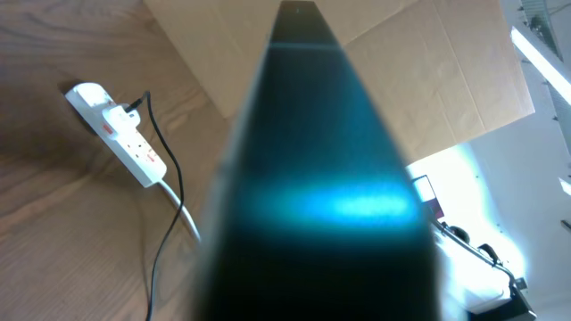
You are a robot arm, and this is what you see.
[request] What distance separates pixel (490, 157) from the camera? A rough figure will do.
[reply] about 338 centimeters
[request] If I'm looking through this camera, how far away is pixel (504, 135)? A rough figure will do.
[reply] about 325 centimeters
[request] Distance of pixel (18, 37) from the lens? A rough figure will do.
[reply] about 45 centimeters
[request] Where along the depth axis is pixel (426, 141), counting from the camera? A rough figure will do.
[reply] about 85 centimeters
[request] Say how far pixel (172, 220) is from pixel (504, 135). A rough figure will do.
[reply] about 381 centimeters
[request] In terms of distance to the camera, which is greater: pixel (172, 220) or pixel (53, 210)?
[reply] pixel (172, 220)
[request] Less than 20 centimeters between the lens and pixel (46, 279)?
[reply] no
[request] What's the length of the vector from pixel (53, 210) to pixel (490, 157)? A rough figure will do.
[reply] about 403 centimeters
